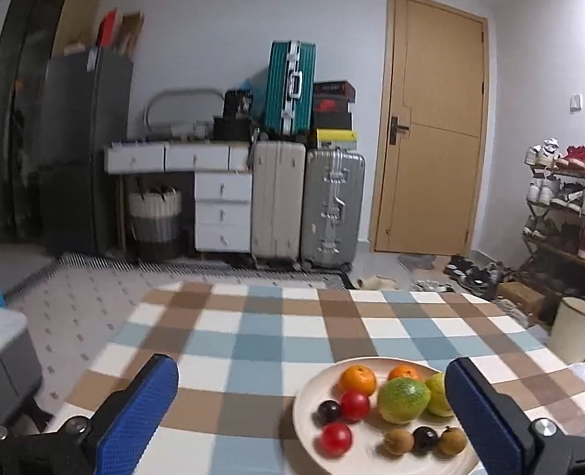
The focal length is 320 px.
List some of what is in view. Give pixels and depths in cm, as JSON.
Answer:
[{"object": "shoe rack", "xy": [576, 209], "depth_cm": 106.7}, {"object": "checked table", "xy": [247, 344], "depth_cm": 39.9}, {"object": "cream bin", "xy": [576, 329], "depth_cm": 86.0}]

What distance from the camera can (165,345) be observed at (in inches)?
14.86

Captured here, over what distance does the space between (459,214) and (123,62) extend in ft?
9.558

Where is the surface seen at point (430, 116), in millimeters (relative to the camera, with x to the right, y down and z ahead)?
(1075, -986, 2265)

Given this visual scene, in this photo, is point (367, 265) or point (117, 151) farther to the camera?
point (367, 265)

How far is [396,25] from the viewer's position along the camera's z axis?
2.064 metres

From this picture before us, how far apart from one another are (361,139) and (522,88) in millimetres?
1401

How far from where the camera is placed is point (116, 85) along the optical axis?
1829 millimetres

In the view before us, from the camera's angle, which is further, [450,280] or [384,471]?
[450,280]

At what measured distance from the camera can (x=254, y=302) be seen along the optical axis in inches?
20.66

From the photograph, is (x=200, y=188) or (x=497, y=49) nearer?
(x=200, y=188)

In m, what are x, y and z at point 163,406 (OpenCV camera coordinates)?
(-0.043, 0.053, 0.087)

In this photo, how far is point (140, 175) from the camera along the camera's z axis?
1982 millimetres

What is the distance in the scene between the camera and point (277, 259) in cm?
201.3

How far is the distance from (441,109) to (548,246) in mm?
1452

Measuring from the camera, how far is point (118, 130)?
2001 mm

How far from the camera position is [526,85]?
175.9cm

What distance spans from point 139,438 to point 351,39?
2.613 m
